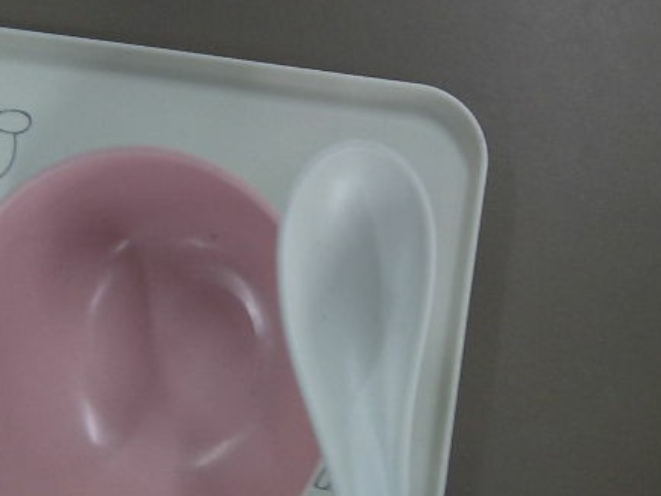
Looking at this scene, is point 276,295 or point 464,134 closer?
point 276,295

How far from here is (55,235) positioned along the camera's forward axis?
0.248m

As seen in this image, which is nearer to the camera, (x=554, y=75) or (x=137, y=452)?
(x=137, y=452)

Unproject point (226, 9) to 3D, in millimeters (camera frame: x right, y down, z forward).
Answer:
(-50, -114, 337)

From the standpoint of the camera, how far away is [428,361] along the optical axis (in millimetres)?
307

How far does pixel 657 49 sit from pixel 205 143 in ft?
0.693

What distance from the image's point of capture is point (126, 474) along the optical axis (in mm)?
266

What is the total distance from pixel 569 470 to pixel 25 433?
218 millimetres

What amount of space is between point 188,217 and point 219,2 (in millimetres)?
131

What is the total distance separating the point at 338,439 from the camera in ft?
0.483

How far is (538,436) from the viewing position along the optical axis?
30.1cm

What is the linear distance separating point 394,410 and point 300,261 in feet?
0.130

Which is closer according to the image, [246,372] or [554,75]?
[246,372]

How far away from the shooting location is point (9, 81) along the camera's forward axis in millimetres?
336

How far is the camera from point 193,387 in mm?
286

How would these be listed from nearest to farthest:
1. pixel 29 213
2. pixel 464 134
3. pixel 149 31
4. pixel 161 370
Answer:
pixel 29 213 → pixel 161 370 → pixel 464 134 → pixel 149 31

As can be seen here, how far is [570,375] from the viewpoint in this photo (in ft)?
0.998

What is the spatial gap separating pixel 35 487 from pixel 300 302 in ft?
0.461

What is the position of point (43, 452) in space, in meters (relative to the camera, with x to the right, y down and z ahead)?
(-0.103, 0.073, 0.248)

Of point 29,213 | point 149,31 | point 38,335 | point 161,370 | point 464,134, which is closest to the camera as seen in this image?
point 29,213

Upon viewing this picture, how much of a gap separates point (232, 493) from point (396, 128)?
172 millimetres

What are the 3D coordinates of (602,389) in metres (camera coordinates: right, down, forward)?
(0.117, 0.061, 0.303)

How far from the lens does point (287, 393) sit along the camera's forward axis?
27.8cm
